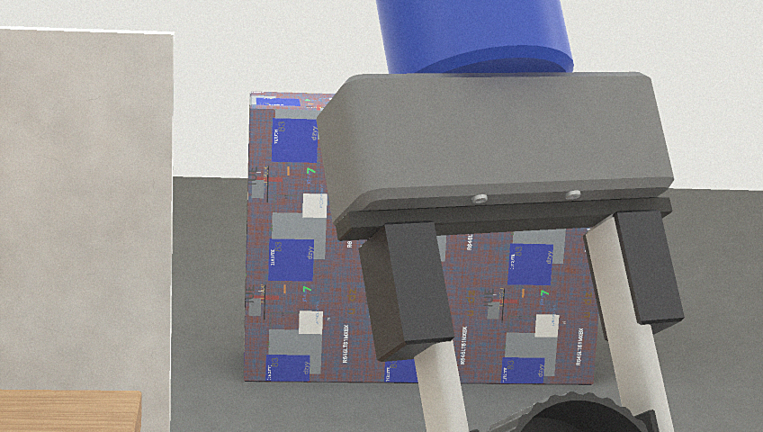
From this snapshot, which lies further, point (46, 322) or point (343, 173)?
point (46, 322)

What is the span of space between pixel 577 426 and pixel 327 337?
2787 millimetres

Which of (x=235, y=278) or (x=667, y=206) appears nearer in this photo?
(x=667, y=206)

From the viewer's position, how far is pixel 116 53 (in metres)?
1.246

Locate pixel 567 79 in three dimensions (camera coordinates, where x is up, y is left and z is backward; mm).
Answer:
(45, -62, -480)

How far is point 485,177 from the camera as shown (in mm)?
457

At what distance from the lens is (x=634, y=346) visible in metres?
0.470

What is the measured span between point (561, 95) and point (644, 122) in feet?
0.102

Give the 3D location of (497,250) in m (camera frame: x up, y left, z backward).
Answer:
(-0.078, -0.259, -3.233)

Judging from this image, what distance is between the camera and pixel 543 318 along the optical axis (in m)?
3.282

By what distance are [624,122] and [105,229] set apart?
2.838 feet

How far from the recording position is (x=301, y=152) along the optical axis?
313.9cm

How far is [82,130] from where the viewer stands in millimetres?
1259

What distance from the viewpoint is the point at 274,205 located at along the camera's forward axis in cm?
316.2

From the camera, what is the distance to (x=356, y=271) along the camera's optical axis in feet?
10.547

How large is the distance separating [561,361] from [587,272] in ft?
0.715

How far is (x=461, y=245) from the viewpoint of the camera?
322.3cm

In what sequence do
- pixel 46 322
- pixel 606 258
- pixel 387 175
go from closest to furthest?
pixel 387 175, pixel 606 258, pixel 46 322

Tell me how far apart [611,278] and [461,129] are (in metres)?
0.074

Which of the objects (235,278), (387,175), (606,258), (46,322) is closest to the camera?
(387,175)

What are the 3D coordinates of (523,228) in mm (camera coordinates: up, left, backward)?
(-4, -47, -481)

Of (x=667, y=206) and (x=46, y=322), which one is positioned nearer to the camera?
(x=667, y=206)

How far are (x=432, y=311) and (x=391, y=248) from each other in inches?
0.91
